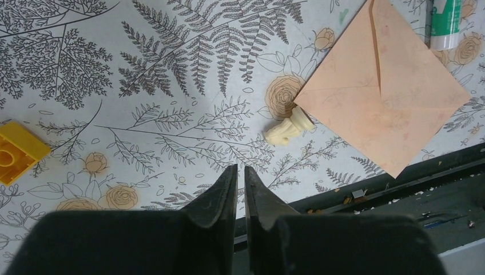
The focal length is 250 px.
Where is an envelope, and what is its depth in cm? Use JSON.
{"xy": [382, 94], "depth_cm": 23.2}
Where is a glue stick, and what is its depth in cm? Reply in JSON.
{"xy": [446, 26], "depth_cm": 20.7}
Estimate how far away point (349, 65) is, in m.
0.216
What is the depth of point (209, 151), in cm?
22.3
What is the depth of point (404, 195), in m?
0.294
